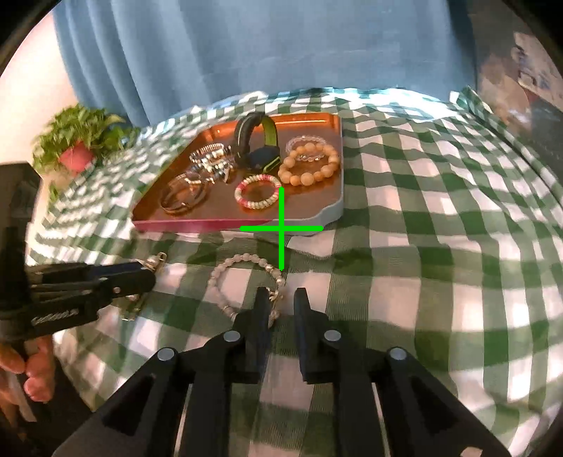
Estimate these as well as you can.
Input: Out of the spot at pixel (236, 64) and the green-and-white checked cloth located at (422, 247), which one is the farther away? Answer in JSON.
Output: {"result": "spot at pixel (236, 64)"}
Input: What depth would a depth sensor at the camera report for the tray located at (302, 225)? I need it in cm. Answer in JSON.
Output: {"result_cm": 15.9}
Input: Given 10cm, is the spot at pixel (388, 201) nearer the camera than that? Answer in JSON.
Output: {"result": false}
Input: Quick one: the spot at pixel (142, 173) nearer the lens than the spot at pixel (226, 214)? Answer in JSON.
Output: {"result": false}
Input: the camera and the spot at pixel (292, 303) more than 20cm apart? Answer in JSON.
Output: {"result": false}
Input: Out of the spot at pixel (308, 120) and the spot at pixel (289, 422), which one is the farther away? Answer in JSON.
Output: {"result": "spot at pixel (308, 120)"}
